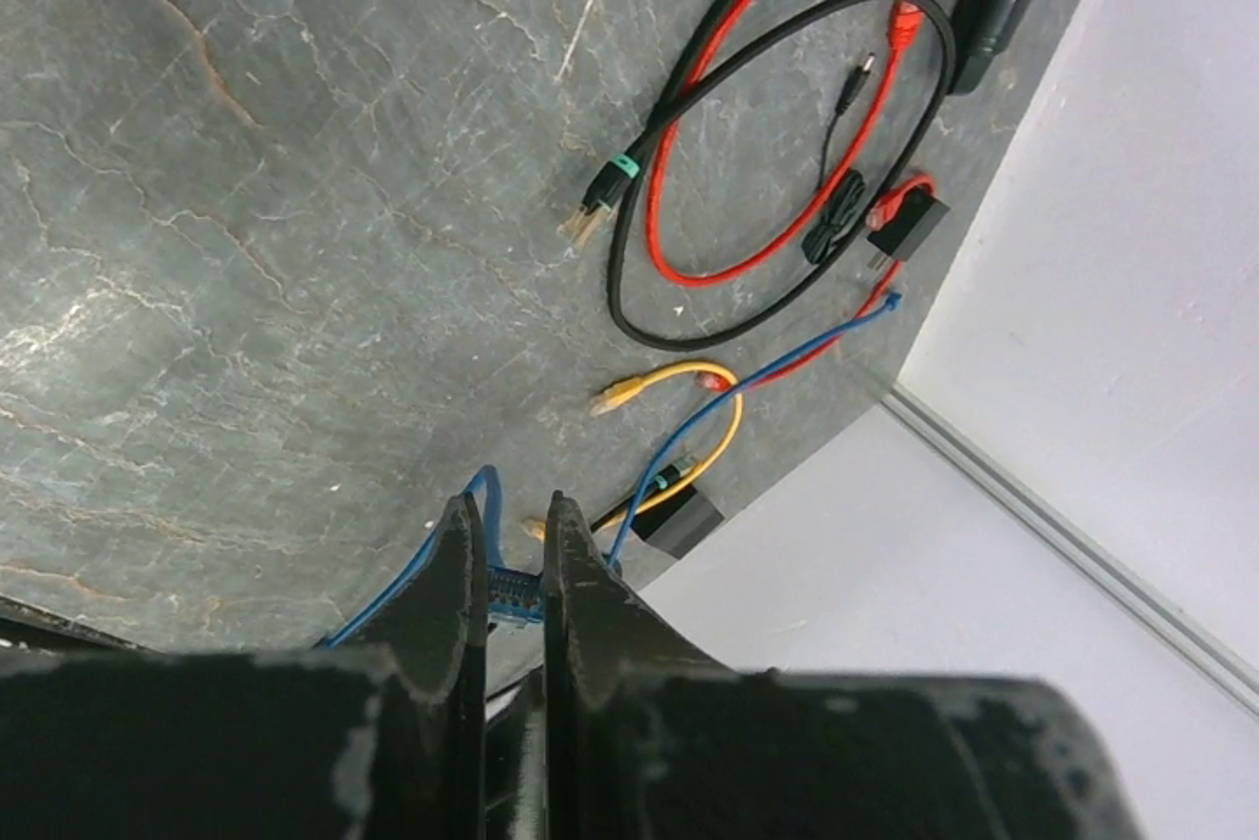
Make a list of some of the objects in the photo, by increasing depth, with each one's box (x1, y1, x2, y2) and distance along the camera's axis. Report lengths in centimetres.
black power cable: [803, 168, 867, 264]; 48.1 cm
black power adapter: [867, 187, 949, 261]; 54.0 cm
black power adapter: [631, 486, 724, 558]; 69.7 cm

